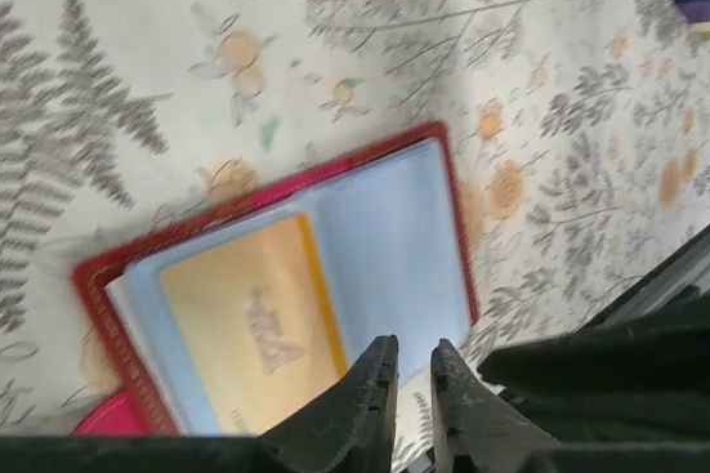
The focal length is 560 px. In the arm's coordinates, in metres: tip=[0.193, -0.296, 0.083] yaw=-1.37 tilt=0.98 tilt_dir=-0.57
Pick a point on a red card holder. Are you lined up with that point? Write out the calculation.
Red card holder: pixel (101, 270)
Where the gripper would land if it went straight down: (275, 301)
Gap right in the image ~ -0.052 m
Gap up in the image ~ 0.019 m
Image right, in the arm's axes = (cos(yaw), sin(yaw)) = (cos(-1.37), sin(-1.37)) = (0.199, -0.980)
Image up, in the arm's axes = (-sin(yaw), cos(yaw)) = (0.980, 0.199)
Move = gap right * image right + gap up * image up = -0.052 * (0.199, -0.980) + 0.019 * (0.980, 0.199) = (0.008, 0.055) m
New position = tip + move = (0.193, -0.296) + (0.008, 0.055) = (0.201, -0.241) m
Distance to move = sqrt(0.008**2 + 0.055**2) = 0.056 m
Lined up (within 0.02 m)? 0.056 >= 0.02, so no
